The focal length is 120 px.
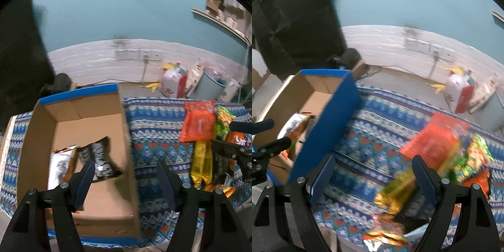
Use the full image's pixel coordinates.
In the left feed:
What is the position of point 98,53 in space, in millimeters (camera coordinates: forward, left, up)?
(707, 190, 516)

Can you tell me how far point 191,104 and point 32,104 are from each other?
0.835m

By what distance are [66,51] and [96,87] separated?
0.693 metres

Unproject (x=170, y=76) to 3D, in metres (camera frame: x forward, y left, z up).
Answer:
(0.680, -0.283, 0.318)

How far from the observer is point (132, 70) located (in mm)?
861

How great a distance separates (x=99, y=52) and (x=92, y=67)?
0.461ft

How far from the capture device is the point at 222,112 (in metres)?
0.297

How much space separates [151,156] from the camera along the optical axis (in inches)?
10.57

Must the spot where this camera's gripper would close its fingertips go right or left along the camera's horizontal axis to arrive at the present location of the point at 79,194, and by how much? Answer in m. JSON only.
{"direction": "left", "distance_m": 0.031}

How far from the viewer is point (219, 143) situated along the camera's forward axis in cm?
21.8

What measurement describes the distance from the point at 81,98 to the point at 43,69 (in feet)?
2.185

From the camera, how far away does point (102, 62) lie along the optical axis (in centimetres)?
77.8

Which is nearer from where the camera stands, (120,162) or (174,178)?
(174,178)

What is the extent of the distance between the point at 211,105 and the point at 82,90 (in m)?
0.370

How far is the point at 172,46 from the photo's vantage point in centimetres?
67.0

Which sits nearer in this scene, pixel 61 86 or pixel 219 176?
pixel 219 176

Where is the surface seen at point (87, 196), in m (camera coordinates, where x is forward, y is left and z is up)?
(0.233, 0.091, -0.164)

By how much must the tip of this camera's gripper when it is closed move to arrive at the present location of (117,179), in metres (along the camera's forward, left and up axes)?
(0.123, 0.019, -0.084)

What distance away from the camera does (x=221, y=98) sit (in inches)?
36.96

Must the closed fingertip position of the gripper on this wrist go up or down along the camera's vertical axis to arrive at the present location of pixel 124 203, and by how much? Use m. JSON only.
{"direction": "down", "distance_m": 0.130}

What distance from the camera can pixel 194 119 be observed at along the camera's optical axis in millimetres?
301

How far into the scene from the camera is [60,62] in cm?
70.8

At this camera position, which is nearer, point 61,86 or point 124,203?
point 124,203

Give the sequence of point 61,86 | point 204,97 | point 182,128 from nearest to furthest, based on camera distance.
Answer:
point 182,128 → point 61,86 → point 204,97

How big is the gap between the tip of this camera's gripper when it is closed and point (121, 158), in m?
0.155

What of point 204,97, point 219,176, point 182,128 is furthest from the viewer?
point 204,97

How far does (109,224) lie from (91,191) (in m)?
0.091
